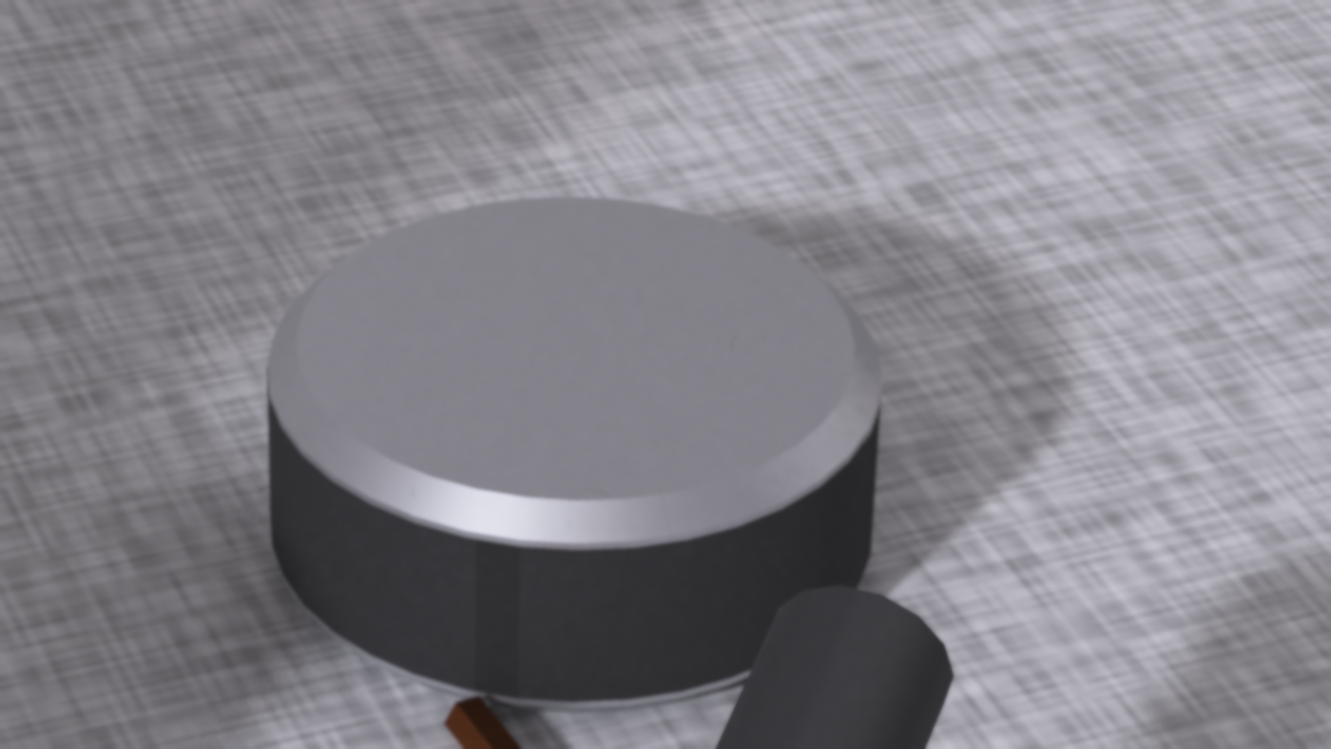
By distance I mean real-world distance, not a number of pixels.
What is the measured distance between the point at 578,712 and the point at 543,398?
4.3cm

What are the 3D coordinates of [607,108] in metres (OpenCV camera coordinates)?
(-0.009, -0.044, 0.771)

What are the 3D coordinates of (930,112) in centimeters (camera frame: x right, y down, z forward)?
(4.4, -4.3, 77.3)

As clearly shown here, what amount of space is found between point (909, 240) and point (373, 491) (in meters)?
0.14

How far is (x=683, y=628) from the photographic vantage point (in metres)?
0.63

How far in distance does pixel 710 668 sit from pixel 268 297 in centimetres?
12.2

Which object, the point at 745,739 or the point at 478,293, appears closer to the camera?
the point at 745,739

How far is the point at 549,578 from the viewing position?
0.62m

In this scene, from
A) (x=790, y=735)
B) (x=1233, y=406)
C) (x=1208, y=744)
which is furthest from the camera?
(x=1233, y=406)

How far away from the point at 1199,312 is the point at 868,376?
95 millimetres

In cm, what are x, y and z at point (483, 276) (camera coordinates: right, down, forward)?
(-2.6, -1.4, 66.1)

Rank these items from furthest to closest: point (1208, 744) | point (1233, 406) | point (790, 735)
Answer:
point (1233, 406), point (1208, 744), point (790, 735)

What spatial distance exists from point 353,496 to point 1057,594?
10.4 cm

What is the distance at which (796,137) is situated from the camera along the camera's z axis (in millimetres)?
765

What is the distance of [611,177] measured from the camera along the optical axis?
75.3 centimetres

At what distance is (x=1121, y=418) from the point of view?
699mm

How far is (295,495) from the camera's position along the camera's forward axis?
638 mm

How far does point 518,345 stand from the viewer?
647 millimetres

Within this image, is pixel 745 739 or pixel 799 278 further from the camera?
pixel 799 278

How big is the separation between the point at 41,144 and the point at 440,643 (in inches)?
6.45

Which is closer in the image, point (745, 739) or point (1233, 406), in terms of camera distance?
point (745, 739)

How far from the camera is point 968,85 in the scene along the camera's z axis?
781 millimetres

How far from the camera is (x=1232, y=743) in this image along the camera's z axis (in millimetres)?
634
